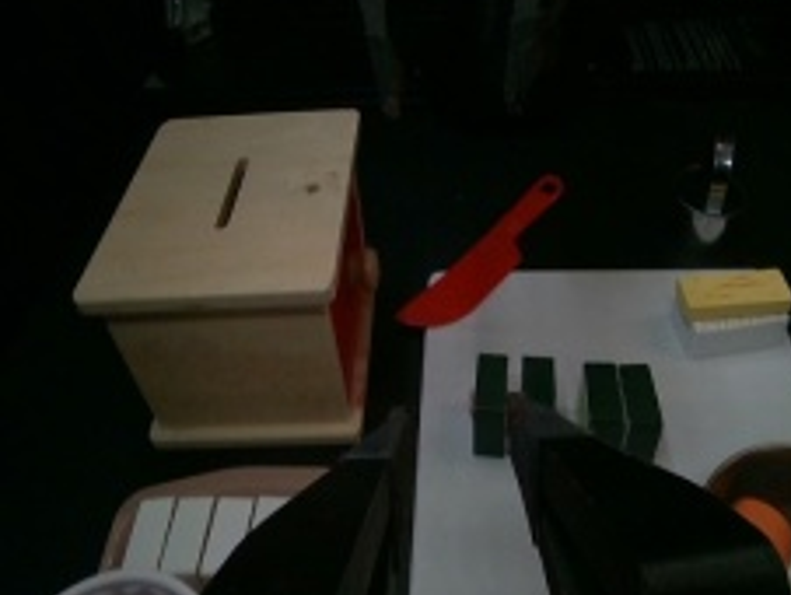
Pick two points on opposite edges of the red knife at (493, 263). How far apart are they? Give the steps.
Real size ≈ 3.4 cm
Edge pixels: (477, 246), (506, 276)
Size in pixels = √((506 − 477)² + (276 − 246)²) = 42 px
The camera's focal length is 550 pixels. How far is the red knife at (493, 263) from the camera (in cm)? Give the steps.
Depth = focal length × real size ÷ size in pixels = 550 × 3.4 ÷ 42 = 44.5 cm
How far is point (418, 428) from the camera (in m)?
0.372
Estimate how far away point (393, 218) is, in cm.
49.8
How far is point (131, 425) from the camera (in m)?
0.388
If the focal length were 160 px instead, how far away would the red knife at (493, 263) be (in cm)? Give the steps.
Depth = focal length × real size ÷ size in pixels = 160 × 3.4 ÷ 42 = 13.0 cm
